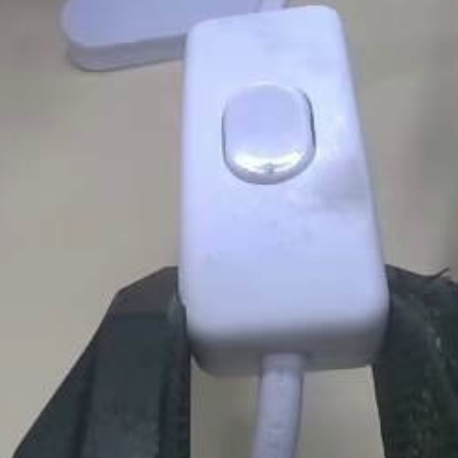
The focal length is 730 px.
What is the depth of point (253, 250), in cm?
8.6
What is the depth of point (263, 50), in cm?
10.1
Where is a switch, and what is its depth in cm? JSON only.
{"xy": [274, 176], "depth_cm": 8.8}
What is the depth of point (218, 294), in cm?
8.4
